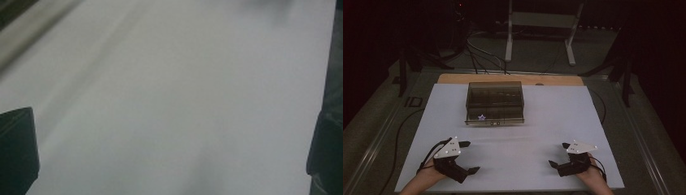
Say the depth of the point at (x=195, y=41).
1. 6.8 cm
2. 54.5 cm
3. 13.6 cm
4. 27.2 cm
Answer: 4
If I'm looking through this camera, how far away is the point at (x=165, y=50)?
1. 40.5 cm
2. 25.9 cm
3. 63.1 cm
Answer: 2
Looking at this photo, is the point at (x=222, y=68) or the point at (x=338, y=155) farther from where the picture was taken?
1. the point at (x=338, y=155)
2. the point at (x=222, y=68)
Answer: 2
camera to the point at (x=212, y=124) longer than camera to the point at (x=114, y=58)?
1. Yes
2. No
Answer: 2
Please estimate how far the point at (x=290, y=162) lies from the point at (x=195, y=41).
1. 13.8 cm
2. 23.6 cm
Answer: 1
